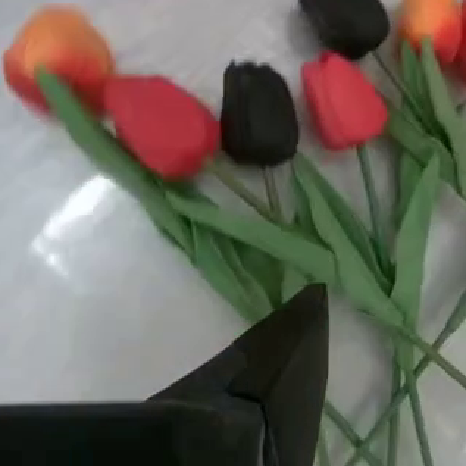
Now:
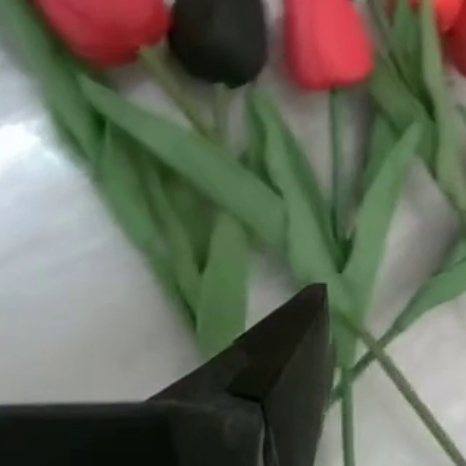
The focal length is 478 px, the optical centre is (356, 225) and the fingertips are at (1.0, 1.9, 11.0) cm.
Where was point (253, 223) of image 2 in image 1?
[310, 270]
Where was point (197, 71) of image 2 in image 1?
[248, 161]
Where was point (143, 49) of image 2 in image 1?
[206, 159]
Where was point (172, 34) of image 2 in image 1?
[225, 138]
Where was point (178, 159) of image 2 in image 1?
[245, 236]
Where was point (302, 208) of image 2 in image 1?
[348, 248]
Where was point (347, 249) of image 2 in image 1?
[392, 273]
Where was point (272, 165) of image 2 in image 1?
[317, 220]
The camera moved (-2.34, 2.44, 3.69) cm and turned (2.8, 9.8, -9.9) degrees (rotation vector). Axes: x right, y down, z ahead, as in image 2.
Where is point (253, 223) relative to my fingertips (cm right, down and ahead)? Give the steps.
Same point in image 1: (310, 270)
Lens distortion: small
Corrected for the turn = (310, 270) rotated by (-2.8, -9.8, 9.9) degrees = (216, 279)
Shift in y = 279 - 223 = 56 px
Pixels from centre = 279 - 225 = 54 px
Depth = (focal length * move down - pixels from centre * move ahead) / shift = (478 * 2.44 - 54 * 3.69) / 56 = (1166.32 - 199.26) / 56 = 967.06 / 56 = 17.3 cm
Right of the camera = (x - centre x) * depth / focal length = (253 - 356) * 17.3 / 478 = -3.7 cm
Down from the camera = (y - centre y) * depth / focal length = (223 - 225) * 17.3 / 478 = -0.1 cm
Offset = (right, down, depth) - fingertips = (-3.7, -0.1, 17.3) - (1.0, 1.9, 11.0) = (-4.7, -2.0, 6.3) cm
Is that point where the fingertips would close? no
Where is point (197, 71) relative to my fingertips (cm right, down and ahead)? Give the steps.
Same point in image 1: (248, 161)
Lens distortion: small
Corrected for the turn = (248, 161) rotated by (-2.8, -9.8, 9.9) degrees = (171, 156)
Shift in y = 156 - 71 = 85 px
Pixels from centre = 156 - 225 = -69 px
Depth = (focal length * move down - pixels from centre * move ahead) / shift = (478 * 2.44 - (-69) * 3.69) / 85 = (1166.32 - (-254.61)) / 85 = 1420.93 / 85 = 16.7 cm
Right of the camera = (x - centre x) * depth / focal length = (197 - 356) * 16.7 / 478 = -5.6 cm
Down from the camera = (y - centre y) * depth / focal length = (71 - 225) * 16.7 / 478 = -5.4 cm
Offset = (right, down, depth) - fingertips = (-5.6, -5.4, 16.7) - (1.0, 1.9, 11.0) = (-6.6, -7.3, 5.7) cm
Is that point where the fingertips would close? no
